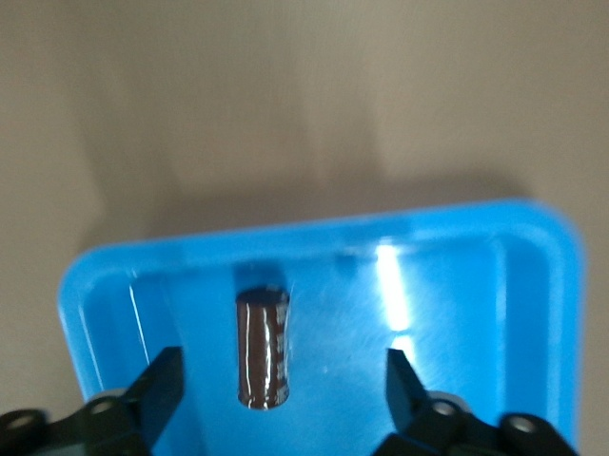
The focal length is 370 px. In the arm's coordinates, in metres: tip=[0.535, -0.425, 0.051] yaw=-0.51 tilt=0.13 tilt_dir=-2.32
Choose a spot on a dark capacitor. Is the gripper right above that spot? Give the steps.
Dark capacitor: pixel (261, 347)
Spot straight below the gripper: (290, 330)
Gap right in the image ~ -0.014 m
Gap up in the image ~ -0.002 m
Image right, in the arm's axes = (cos(yaw), sin(yaw)) = (cos(-0.51), sin(-0.51)) = (0.873, -0.488)
Image up, in the arm's axes = (-sin(yaw), cos(yaw)) = (0.488, 0.873)
Move = gap right * image right + gap up * image up = -0.014 * (0.873, -0.488) + (-0.002) * (0.488, 0.873) = (-0.013, 0.005) m
New position = tip + move = (0.535, -0.425) + (-0.013, 0.005) = (0.522, -0.420) m
Distance to move = sqrt((-0.013)**2 + 0.005**2) = 0.014 m
Lined up (within 0.02 m)? 0.014 < 0.02, so yes
